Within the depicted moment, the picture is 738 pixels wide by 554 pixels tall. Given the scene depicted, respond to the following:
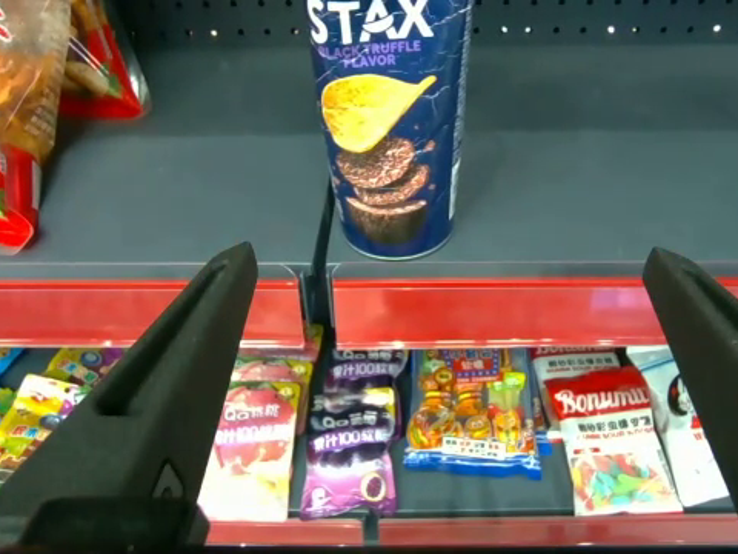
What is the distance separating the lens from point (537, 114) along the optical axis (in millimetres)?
380

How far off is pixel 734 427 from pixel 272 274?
0.237 m

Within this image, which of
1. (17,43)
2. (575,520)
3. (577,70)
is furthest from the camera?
(575,520)

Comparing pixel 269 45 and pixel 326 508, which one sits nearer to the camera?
pixel 269 45

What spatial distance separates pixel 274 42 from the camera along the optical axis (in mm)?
485

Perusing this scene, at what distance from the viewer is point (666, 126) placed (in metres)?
0.356

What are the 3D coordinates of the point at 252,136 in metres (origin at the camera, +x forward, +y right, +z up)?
(0.384, -0.085, 0.104)

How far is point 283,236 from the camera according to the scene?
30.5cm

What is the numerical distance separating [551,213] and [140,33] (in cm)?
42.3

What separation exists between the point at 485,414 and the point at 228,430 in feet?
1.048

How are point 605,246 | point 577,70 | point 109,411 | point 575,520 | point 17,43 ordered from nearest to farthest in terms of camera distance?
point 109,411 < point 605,246 < point 17,43 < point 577,70 < point 575,520

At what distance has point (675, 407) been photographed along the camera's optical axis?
590 mm

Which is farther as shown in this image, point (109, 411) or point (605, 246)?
point (605, 246)

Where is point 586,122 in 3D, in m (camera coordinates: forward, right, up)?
(0.368, 0.164, 0.117)

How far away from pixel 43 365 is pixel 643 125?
2.647ft

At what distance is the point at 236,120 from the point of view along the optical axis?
1.316 feet

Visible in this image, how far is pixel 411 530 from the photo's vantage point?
22.84 inches

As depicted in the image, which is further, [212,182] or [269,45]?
[269,45]

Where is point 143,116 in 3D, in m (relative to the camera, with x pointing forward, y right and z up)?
(0.415, -0.176, 0.127)

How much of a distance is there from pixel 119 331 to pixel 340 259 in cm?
14.2

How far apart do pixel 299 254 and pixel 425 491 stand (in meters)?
0.414

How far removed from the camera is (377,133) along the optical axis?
0.226 meters

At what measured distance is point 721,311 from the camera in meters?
0.093
